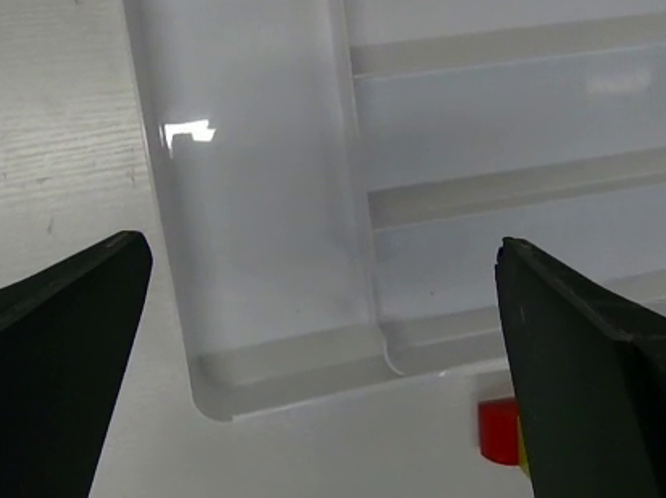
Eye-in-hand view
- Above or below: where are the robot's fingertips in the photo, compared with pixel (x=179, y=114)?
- Below.
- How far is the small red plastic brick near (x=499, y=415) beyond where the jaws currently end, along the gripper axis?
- 0.048 meters.
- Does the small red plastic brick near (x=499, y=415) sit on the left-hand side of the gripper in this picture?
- No.
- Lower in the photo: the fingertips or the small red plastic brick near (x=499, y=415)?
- The small red plastic brick near (x=499, y=415).
